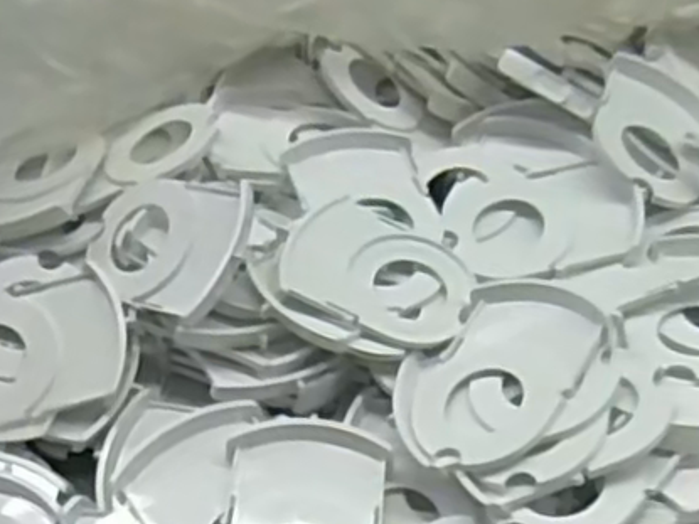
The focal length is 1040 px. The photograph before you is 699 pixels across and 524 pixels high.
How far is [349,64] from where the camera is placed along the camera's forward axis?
1.599ft

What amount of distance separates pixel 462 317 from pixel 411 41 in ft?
0.52

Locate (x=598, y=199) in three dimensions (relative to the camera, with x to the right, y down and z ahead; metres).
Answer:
(0.102, -0.025, 0.423)

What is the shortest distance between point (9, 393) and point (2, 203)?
0.10 meters

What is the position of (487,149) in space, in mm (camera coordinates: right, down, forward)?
(62, -50, 470)

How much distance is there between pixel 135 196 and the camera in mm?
432

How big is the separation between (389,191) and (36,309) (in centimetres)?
15.1

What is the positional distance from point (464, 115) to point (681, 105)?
0.321ft

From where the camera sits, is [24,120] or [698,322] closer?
[698,322]

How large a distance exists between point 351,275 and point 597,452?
0.12 m

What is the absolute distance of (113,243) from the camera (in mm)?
427

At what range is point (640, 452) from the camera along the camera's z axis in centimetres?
33.9

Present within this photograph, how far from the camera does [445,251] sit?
1.385 ft

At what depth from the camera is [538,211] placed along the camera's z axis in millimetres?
430

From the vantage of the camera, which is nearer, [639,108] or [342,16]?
[639,108]

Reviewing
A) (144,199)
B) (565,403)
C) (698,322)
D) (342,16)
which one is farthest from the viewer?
(342,16)

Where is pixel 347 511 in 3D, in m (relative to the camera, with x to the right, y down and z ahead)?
(-0.001, 0.087, 0.356)

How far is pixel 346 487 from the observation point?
361 millimetres

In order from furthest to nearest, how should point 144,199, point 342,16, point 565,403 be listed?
point 342,16 > point 144,199 > point 565,403

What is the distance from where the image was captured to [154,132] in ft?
1.56

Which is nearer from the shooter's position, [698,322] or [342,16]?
[698,322]

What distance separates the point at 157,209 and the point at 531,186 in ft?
0.51

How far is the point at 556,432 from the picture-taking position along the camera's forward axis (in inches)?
13.64
